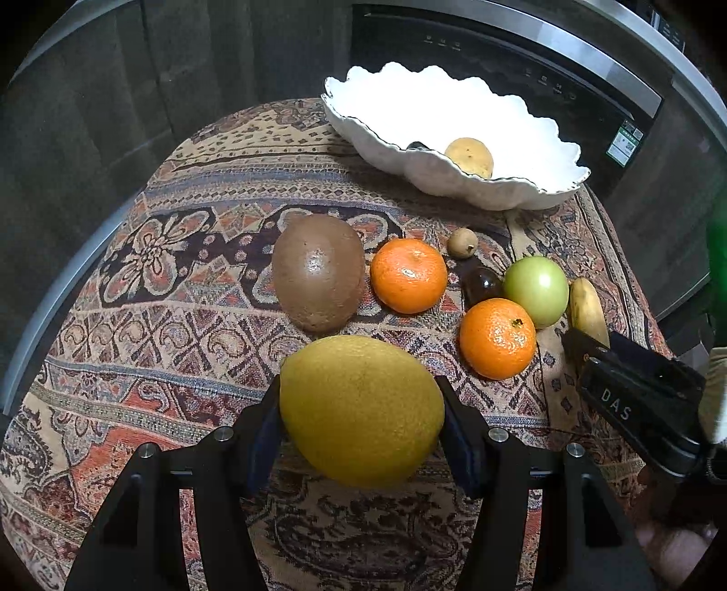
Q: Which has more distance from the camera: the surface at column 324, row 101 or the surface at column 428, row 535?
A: surface at column 324, row 101
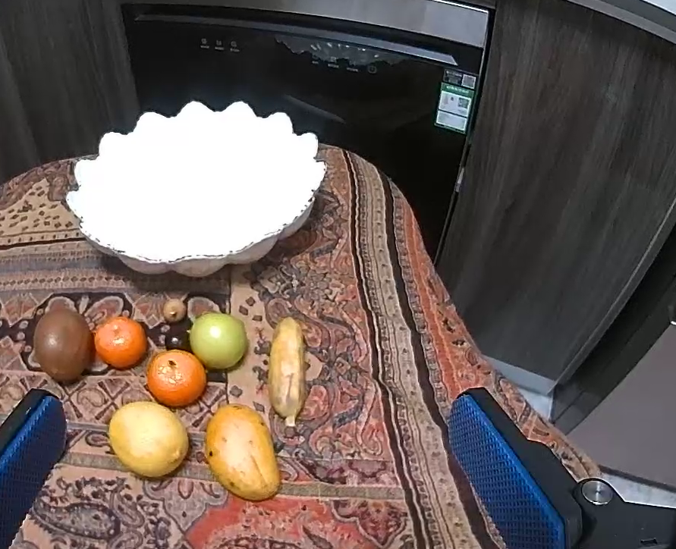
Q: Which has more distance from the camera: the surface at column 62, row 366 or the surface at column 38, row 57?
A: surface at column 38, row 57
